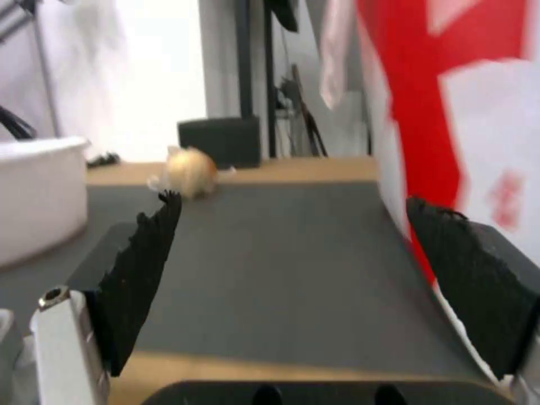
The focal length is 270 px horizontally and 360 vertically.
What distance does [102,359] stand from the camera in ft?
0.25

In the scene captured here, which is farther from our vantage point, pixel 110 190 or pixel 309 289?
pixel 110 190

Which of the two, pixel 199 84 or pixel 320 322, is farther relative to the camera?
pixel 199 84

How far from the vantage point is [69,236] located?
0.39 meters

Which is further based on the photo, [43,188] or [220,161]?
[220,161]

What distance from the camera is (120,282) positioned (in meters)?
0.08

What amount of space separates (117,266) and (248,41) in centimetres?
91.5

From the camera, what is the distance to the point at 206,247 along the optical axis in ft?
1.17

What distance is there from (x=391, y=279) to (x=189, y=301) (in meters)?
0.20

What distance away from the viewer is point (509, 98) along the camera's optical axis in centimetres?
13.5

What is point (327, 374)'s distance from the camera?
0.600ft

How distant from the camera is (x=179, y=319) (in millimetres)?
243

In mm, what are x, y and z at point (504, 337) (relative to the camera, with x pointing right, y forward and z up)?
(66, 77, -29)

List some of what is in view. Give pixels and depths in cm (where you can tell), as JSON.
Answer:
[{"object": "small knotted clear bag", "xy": [189, 171]}, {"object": "white-and-red takeout bag", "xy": [478, 112], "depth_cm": 14.5}]

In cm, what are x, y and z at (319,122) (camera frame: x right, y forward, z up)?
(54.4, 302.8, 66.2)

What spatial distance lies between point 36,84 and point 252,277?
3.309 feet

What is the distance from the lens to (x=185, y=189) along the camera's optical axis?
1.600ft

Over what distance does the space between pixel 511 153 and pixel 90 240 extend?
46.0cm
